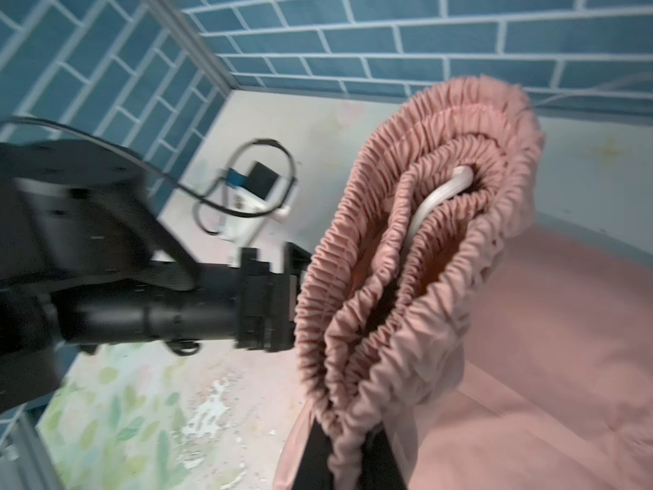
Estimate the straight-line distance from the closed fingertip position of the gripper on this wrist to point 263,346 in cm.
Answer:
10.3

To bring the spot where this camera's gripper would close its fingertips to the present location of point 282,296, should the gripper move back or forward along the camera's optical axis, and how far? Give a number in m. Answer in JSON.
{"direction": "forward", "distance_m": 0.093}

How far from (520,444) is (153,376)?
482mm

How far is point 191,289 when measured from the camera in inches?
7.17

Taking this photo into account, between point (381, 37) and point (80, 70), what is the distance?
1.557 ft

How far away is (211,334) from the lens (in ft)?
0.621

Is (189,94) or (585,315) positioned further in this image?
(189,94)

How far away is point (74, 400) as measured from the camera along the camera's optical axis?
489 mm

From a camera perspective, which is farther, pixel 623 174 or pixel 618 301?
pixel 623 174

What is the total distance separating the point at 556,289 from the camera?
0.257 m

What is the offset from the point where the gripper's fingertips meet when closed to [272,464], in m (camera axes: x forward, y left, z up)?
(0.219, 0.066, -0.181)

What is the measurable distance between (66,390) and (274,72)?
655mm

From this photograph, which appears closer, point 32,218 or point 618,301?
point 32,218

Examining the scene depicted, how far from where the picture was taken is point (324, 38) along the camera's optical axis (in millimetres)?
416

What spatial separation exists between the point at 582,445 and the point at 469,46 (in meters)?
0.393

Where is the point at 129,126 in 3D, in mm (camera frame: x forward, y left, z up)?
(541, 362, 204)

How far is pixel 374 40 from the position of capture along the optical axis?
1.240 ft

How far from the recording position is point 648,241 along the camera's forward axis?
9.41 inches

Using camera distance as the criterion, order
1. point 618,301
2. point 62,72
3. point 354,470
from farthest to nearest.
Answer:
point 62,72, point 618,301, point 354,470

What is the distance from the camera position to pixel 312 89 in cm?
53.0

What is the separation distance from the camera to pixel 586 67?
28.0 cm

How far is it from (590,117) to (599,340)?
234 mm

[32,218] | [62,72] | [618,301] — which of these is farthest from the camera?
[62,72]

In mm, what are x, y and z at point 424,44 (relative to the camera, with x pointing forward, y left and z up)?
(348, -125, 236)

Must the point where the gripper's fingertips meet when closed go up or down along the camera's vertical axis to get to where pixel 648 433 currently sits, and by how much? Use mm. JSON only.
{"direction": "down", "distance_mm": 85}

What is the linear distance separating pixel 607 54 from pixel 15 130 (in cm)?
75.2

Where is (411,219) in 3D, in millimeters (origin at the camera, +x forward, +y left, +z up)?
(102, -32, 9)
